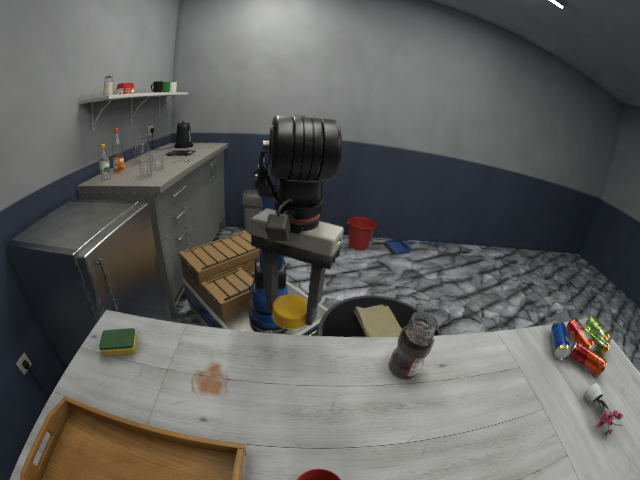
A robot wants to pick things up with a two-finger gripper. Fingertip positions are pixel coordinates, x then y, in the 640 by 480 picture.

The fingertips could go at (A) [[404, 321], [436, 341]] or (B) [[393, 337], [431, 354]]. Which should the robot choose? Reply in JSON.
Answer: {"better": "A", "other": "misses"}

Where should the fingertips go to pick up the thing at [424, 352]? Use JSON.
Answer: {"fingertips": [[402, 325], [436, 339]]}

